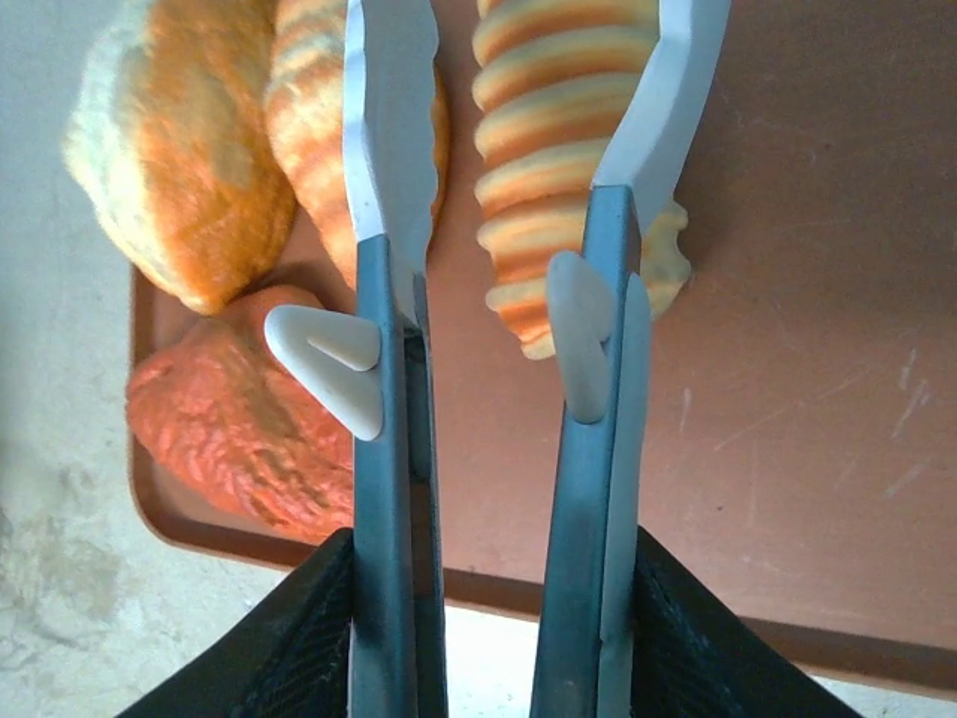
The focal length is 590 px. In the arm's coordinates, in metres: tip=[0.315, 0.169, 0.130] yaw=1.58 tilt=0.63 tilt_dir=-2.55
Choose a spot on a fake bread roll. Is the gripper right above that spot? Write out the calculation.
Fake bread roll: at (562, 63)
Spot straight below the gripper: (487, 555)
Error right in the image: about -0.006 m (measured parallel to the ground, though from here the point appears right of the landing spot)
Error up in the image: about 0.123 m
Image right, in the arm's axes = (cos(yaw), sin(yaw)) = (cos(1.58), sin(1.58)) = (-0.009, 1.000)
Image up, in the arm's axes = (-sin(yaw), cos(yaw)) = (-1.000, -0.009)
Move = error right * image right + error up * image up = -0.006 * (-0.009, 1.000) + 0.123 * (-1.000, -0.009) = (-0.123, -0.007) m
Goal = tip + move = (0.315, 0.169) + (-0.123, -0.007) = (0.192, 0.162) m
Distance to move = sqrt((-0.123)^2 + (-0.007)^2) = 0.123 m
Lined up (within 0.02 m)? 0.123 >= 0.02, so no
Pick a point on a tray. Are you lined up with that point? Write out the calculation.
Tray: at (799, 470)
Spot straight below the gripper: (487, 555)
Error right in the image: about 0.058 m
Error up in the image: about -0.001 m
Image right, in the arm's axes = (cos(yaw), sin(yaw)) = (cos(1.58), sin(1.58)) = (-0.009, 1.000)
Image up, in the arm's axes = (-sin(yaw), cos(yaw)) = (-1.000, -0.009)
Move = error right * image right + error up * image up = 0.058 * (-0.009, 1.000) + (-0.001) * (-1.000, -0.009) = (0.000, 0.058) m
Goal = tip + move = (0.315, 0.169) + (0.000, 0.058) = (0.315, 0.227) m
Distance to move = sqrt(0.000^2 + 0.058^2) = 0.058 m
Lined up (within 0.02 m)? 0.058 >= 0.02, so no
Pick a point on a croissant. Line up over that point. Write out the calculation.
Croissant: at (304, 90)
Spot straight below the gripper: (487, 555)
Error right in the image: about -0.094 m
Error up in the image: about 0.128 m
Image right, in the arm's axes = (cos(yaw), sin(yaw)) = (cos(1.58), sin(1.58)) = (-0.009, 1.000)
Image up, in the arm's axes = (-sin(yaw), cos(yaw)) = (-1.000, -0.009)
Move = error right * image right + error up * image up = -0.094 * (-0.009, 1.000) + 0.128 * (-1.000, -0.009) = (-0.127, -0.095) m
Goal = tip + move = (0.315, 0.169) + (-0.127, -0.095) = (0.188, 0.074) m
Distance to move = sqrt((-0.127)^2 + (-0.095)^2) = 0.159 m
Lined up before the move (within 0.02 m)? 0.159 >= 0.02, so no
